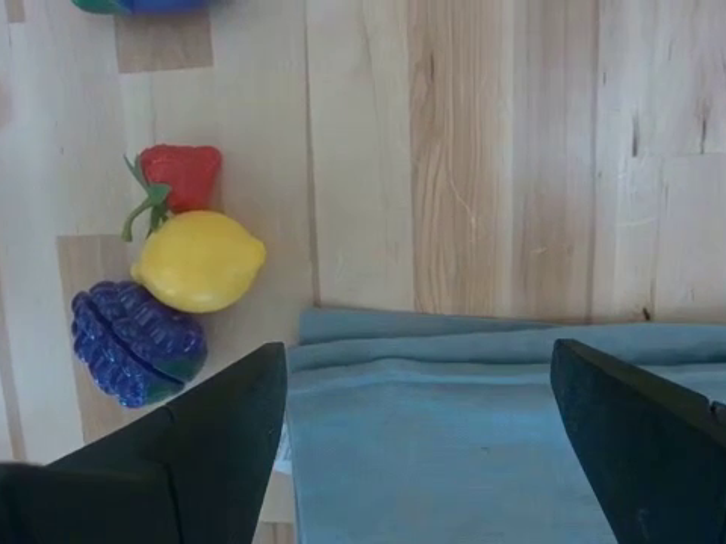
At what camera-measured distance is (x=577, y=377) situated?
3.69 inches

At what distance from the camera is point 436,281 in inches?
8.73

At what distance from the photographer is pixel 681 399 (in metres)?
0.073

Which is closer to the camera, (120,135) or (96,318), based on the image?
(96,318)

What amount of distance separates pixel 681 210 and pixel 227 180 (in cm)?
20.0

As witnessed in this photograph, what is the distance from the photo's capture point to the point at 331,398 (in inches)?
8.66

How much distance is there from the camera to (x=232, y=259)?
0.201 m

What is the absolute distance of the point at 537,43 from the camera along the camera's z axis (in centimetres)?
20.1

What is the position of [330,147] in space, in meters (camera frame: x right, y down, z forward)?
(-0.014, -0.056, 0.219)

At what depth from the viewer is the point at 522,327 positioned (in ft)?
0.711

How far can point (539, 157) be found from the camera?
0.207 meters

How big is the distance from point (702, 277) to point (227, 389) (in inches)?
8.25

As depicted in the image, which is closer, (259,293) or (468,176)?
(468,176)

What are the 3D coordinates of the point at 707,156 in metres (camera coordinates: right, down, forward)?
(0.143, -0.048, 0.198)

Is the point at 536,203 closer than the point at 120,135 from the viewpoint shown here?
Yes

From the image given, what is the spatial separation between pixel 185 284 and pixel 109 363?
0.151 feet

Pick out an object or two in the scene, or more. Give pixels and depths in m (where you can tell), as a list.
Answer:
- yellow lemon (198, 262): 0.199 m
- purple fruit (133, 343): 0.201 m
- grey cloth (549, 410)

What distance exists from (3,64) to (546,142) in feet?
0.837
